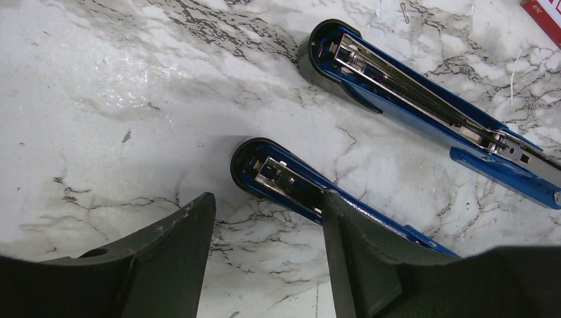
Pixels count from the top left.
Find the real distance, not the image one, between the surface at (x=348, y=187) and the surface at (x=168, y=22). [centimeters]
13.6 cm.
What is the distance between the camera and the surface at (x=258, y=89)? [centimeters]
15.4 cm.
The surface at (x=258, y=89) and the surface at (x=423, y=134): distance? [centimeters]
11.9 cm.
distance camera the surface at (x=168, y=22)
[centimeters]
13.4 cm.
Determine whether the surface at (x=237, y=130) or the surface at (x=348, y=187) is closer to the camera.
The surface at (x=237, y=130).
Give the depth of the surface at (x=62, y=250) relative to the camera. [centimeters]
13.8 cm.
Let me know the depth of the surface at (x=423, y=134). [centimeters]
19.6 cm.
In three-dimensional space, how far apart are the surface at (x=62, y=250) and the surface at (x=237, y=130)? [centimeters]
10.4 cm.
